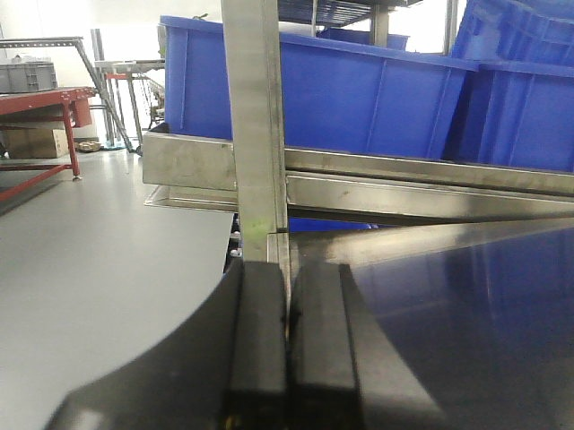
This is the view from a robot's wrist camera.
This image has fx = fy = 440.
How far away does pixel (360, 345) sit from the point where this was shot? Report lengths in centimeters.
Depth: 8.1 centimetres.
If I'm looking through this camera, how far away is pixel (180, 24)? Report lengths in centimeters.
Somewhere near 61.5 centimetres.
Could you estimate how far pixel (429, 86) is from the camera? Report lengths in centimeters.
Pixel (429, 86) sits about 66.7 centimetres away.
